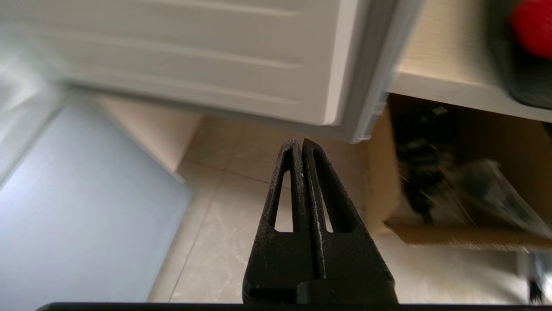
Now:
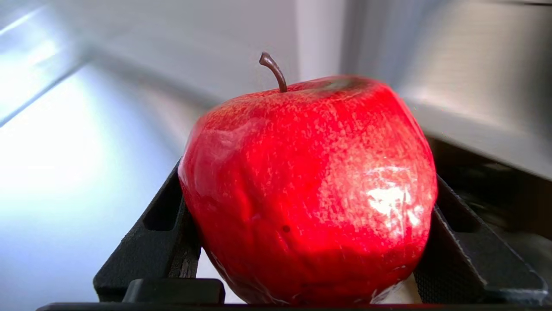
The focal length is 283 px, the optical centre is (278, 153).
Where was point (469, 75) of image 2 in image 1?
[420, 37]
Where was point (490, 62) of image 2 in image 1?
[433, 22]
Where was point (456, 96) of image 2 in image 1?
[416, 57]
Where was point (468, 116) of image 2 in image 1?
[430, 71]
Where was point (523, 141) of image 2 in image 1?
[474, 81]
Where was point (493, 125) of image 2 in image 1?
[450, 73]
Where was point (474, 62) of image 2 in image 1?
[421, 25]
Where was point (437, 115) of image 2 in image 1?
[406, 75]
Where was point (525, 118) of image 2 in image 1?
[470, 62]
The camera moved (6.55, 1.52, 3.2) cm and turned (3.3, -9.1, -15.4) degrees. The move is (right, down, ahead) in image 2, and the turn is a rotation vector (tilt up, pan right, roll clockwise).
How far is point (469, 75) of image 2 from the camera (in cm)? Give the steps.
In image 1: (420, 37)
Lens distortion: small
Corrected for the turn = (420, 37) rotated by (-3.3, 9.1, 15.4) degrees = (505, 96)
Shift in x = 505 - 469 = 36 px
Pixels from centre = 505 - 278 = 227 px
Depth = (focal length * move right - pixels from centre * move ahead) / shift = (283 * 6.55 - 227 * 3.2) / 36 = (1853.65 - 726.4) / 36 = 1127.25 / 36 = 31.3 cm
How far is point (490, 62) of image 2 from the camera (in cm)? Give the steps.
In image 1: (433, 22)
Lens distortion: small
Corrected for the turn = (433, 22) rotated by (-3.3, 9.1, 15.4) degrees = (524, 83)
Shift in x = 524 - 490 = 34 px
Pixels from centre = 524 - 278 = 246 px
Depth = (focal length * move right - pixels from centre * move ahead) / shift = (283 * 6.55 - 246 * 3.2) / 34 = (1853.65 - 787.2) / 34 = 1066.45 / 34 = 31.4 cm
